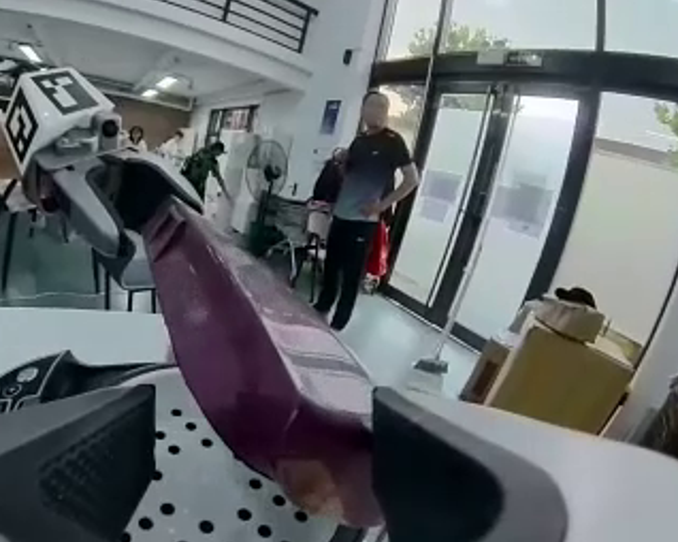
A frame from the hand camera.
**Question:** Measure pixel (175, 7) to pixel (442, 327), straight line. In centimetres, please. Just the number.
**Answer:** 475

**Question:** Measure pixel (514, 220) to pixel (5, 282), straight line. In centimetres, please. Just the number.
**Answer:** 404

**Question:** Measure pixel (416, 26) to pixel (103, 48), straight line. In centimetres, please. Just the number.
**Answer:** 489

